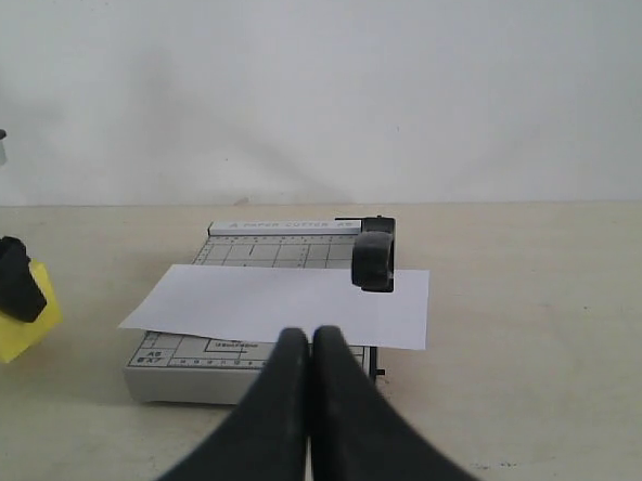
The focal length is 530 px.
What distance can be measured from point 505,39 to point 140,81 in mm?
439

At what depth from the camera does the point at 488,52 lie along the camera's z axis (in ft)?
1.959

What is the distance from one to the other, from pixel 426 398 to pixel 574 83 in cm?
41.1

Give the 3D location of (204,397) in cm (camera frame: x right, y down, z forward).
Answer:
(-8.6, 11.5, 39.7)

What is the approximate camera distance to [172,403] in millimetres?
413

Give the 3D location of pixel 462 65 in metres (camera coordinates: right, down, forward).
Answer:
(0.161, -0.200, 0.608)

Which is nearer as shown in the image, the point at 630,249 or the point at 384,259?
the point at 384,259

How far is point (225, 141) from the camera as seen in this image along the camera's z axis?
694 mm

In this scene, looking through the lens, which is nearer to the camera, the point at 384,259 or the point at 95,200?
the point at 384,259

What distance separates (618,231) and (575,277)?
4.73 inches

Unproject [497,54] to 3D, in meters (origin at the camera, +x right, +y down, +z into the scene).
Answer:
(0.197, -0.208, 0.597)

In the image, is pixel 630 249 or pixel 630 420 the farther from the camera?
pixel 630 249

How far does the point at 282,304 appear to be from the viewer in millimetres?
448

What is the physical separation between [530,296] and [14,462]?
436mm

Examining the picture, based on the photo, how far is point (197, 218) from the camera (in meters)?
0.713

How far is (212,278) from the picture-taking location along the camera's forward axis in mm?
492

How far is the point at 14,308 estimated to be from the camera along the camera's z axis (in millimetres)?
409

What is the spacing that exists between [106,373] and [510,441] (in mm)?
316

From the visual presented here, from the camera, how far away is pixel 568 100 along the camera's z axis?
61.2 cm

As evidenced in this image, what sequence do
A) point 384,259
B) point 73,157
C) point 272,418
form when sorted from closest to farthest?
point 272,418 < point 384,259 < point 73,157

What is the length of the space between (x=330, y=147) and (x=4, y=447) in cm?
46.1

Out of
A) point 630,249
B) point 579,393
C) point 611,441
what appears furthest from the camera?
point 630,249

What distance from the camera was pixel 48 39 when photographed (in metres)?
0.657
